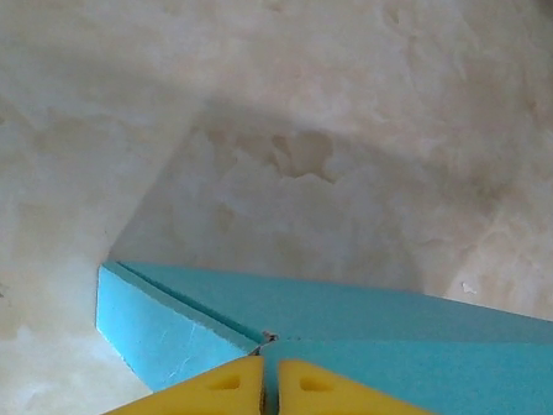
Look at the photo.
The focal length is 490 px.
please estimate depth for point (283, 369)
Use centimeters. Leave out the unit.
8.4
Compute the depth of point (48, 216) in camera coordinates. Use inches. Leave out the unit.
7.6
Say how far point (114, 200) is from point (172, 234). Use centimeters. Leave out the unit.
3.0
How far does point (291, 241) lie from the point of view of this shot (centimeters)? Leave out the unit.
25.6
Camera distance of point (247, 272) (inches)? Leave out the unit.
9.5
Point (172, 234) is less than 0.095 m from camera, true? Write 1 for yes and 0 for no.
0
